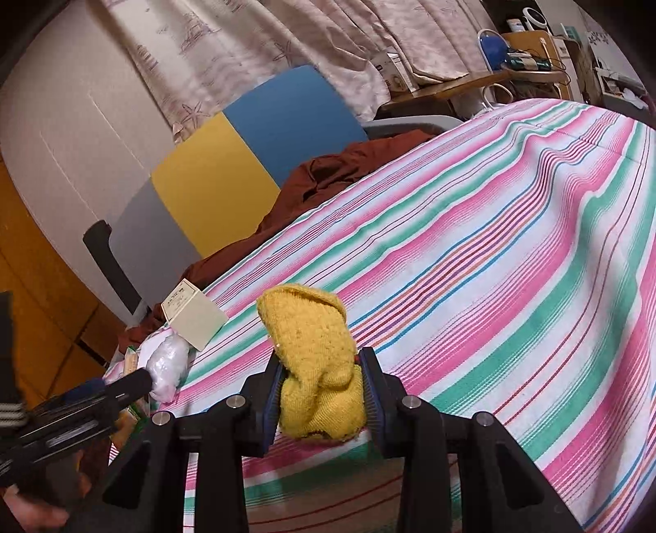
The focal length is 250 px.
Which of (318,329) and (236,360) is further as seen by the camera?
(236,360)

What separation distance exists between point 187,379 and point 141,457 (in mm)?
211

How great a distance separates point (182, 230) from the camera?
2.678ft

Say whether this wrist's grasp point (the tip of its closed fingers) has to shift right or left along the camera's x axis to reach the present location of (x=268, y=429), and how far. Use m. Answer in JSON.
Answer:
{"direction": "left", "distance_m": 0.018}

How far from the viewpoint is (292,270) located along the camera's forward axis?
268mm

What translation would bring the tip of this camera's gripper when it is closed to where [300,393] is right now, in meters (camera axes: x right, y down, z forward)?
(-0.009, 0.004, -0.041)

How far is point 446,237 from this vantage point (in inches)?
6.95

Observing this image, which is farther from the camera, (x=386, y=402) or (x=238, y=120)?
(x=238, y=120)

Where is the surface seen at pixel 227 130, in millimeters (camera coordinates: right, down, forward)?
(-332, -550, 722)

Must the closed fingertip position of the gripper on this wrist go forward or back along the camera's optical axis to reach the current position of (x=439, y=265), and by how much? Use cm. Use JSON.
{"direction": "forward", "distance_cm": 3.2}

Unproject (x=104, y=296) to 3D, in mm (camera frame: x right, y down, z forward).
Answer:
(-1317, 60, 1108)

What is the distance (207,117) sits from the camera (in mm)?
821

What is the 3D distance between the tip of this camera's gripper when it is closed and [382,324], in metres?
0.048

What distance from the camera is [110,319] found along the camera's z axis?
1.117 meters

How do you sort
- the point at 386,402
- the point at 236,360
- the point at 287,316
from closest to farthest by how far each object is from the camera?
1. the point at 386,402
2. the point at 287,316
3. the point at 236,360

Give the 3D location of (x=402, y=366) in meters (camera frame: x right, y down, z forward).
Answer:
(0.044, 0.043, 0.127)

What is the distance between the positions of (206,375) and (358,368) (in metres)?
0.178

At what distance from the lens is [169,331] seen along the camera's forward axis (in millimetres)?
302

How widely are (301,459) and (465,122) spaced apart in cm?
51.3

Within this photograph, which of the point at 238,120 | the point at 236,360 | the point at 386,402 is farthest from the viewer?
the point at 238,120

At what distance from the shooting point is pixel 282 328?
0.318ft

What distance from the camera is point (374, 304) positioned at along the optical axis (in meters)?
0.172

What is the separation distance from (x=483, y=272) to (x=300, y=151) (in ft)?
2.632

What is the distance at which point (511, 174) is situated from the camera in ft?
0.585

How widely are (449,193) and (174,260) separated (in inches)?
37.31

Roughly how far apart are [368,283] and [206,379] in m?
0.175

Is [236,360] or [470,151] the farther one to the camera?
[470,151]
